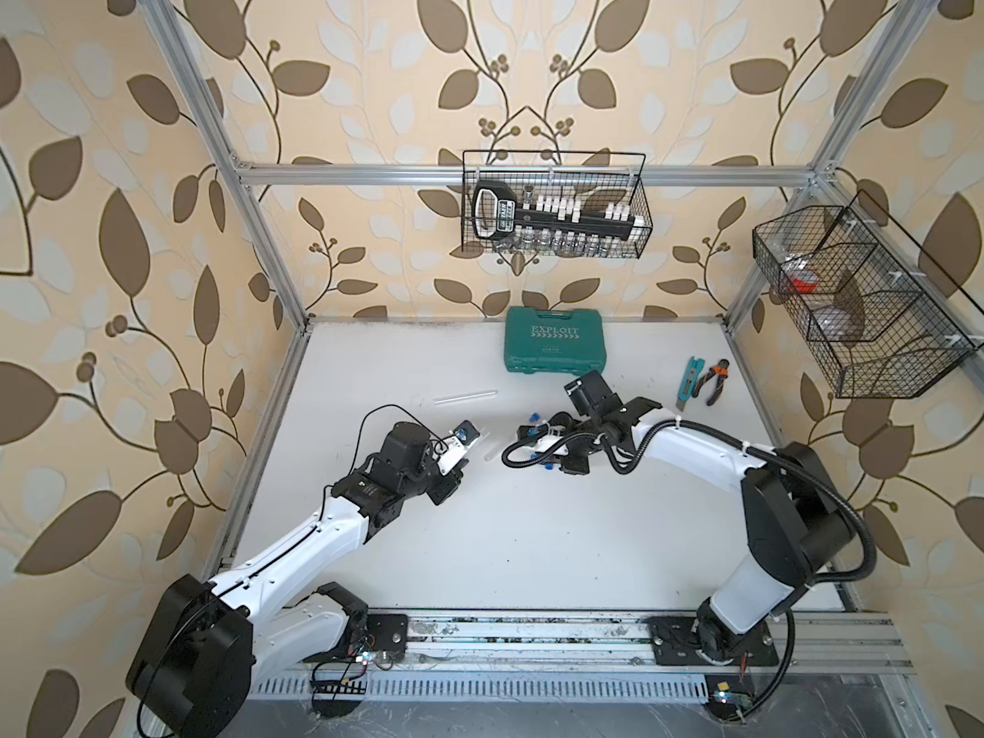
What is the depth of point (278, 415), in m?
1.07
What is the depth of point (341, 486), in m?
0.60
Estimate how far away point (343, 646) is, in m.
0.67
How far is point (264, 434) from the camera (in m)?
1.07
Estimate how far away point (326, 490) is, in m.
0.59
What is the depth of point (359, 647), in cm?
68.5
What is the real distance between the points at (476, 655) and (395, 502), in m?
0.33
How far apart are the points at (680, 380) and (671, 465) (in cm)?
56.4
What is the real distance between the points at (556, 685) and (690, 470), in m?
0.42
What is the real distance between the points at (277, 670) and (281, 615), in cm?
6.0
